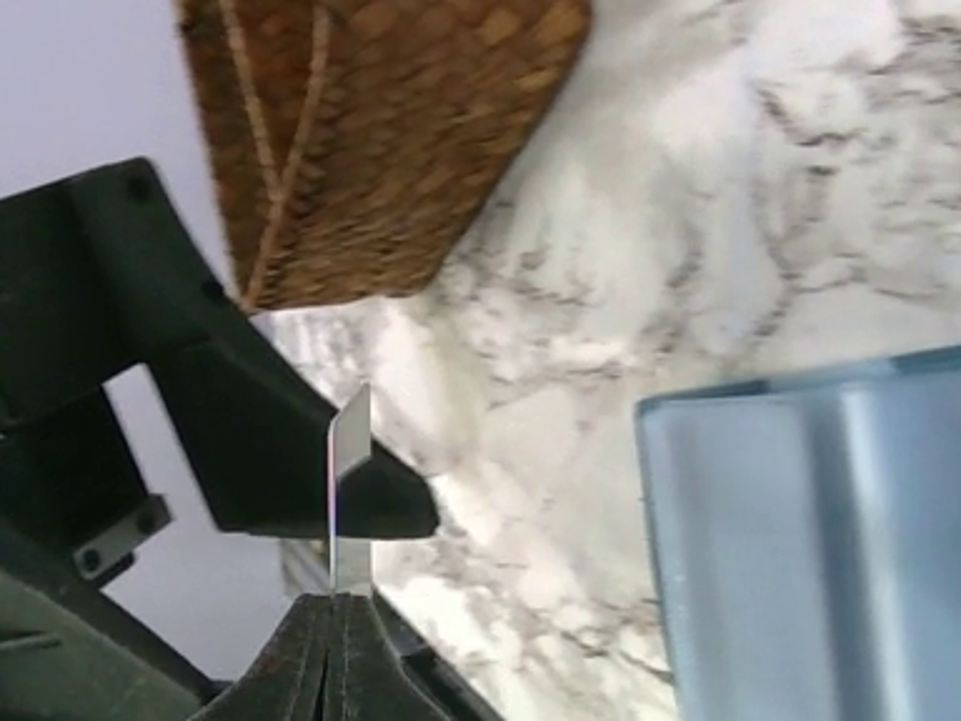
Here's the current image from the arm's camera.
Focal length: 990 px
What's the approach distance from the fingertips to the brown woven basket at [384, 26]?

Still 182 mm.

